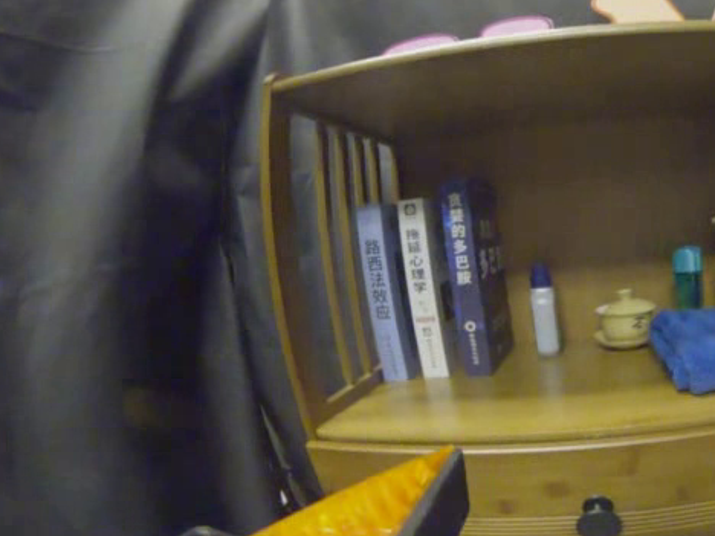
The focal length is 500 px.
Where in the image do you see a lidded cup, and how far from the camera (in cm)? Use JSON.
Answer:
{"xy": [625, 318], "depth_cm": 55.4}

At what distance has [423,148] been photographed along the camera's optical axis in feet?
2.55

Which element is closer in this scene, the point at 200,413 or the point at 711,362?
the point at 711,362

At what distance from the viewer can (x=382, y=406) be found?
0.54 m

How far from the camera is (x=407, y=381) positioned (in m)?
0.63

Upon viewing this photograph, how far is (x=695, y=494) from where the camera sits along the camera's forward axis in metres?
0.31

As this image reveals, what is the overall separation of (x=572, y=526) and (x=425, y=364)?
31.0 centimetres

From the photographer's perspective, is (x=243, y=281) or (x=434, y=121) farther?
(x=243, y=281)

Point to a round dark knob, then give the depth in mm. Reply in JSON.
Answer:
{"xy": [599, 521], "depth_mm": 312}

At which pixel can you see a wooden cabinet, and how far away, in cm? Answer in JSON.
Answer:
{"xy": [587, 413], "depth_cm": 40.6}

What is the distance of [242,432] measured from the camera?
88.1cm

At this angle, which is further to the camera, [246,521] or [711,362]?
[246,521]

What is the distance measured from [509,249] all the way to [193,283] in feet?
1.82

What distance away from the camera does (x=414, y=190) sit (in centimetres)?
78.7

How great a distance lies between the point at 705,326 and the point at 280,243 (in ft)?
1.48

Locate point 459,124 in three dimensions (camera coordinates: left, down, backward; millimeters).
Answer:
(-131, -230, -670)

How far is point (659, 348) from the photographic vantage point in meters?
0.46

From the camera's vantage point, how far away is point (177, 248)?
83.3 centimetres

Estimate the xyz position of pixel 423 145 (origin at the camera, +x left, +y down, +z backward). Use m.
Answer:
(-0.096, -0.220, -0.776)

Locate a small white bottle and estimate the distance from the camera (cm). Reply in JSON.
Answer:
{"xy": [544, 309], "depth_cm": 61.9}

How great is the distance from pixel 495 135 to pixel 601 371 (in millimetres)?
436
